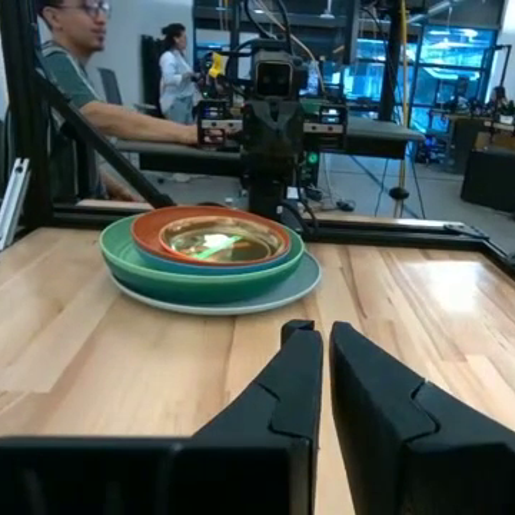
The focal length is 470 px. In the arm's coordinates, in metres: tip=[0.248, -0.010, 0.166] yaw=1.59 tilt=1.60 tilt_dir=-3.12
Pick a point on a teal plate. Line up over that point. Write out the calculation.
Teal plate: pixel (296, 286)
Spot straight below the gripper: below the image
Error right in the image ≈ 0.013 m
Error up in the image ≈ 0.407 m
Image right, in the arm's axes = (cos(yaw), sin(yaw)) = (cos(1.59), sin(1.59)) = (-0.019, 1.000)
Image up, in the arm's axes = (-sin(yaw), cos(yaw)) = (-1.000, -0.019)
Move = error right · image right + error up · image up = 0.013 · (-0.019, 1.000) + 0.407 · (-1.000, -0.019) = (-0.407, 0.005) m
Target = tip + move = (0.248, -0.010) + (-0.407, 0.005) = (-0.159, -0.005) m
Distance to move = √((-0.407)² + 0.005²) = 0.407 m
Lined up already (within 0.02 m)? 0.407 ≥ 0.02, so no
